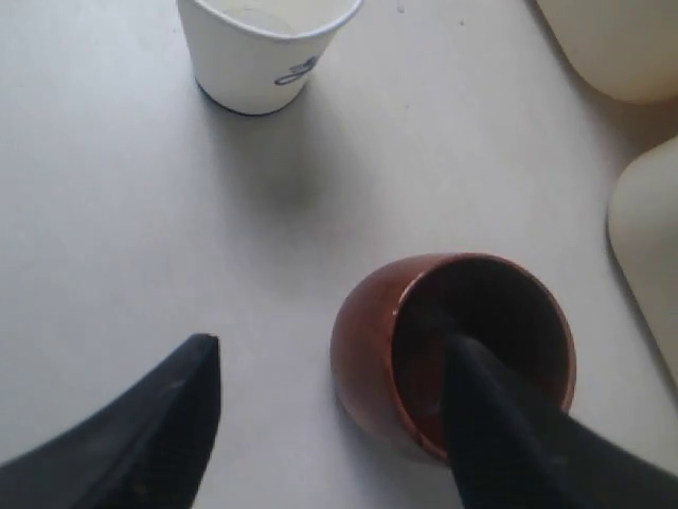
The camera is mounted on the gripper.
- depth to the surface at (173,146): 0.23 m
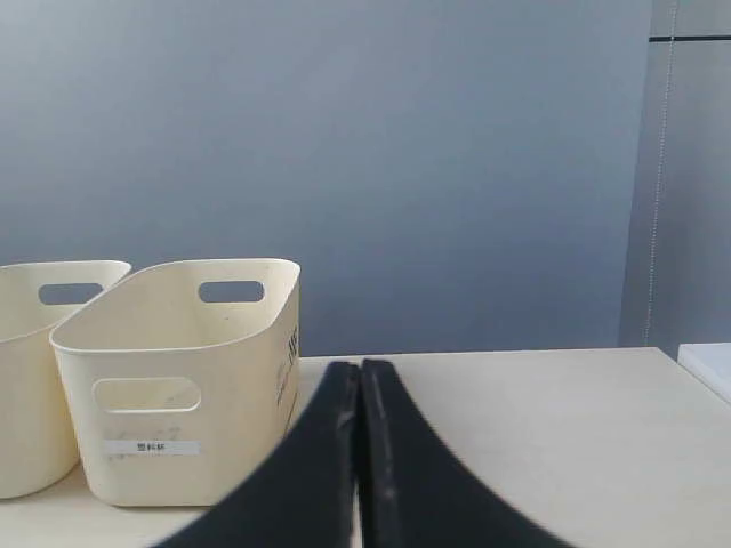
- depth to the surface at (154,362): 0.41 m
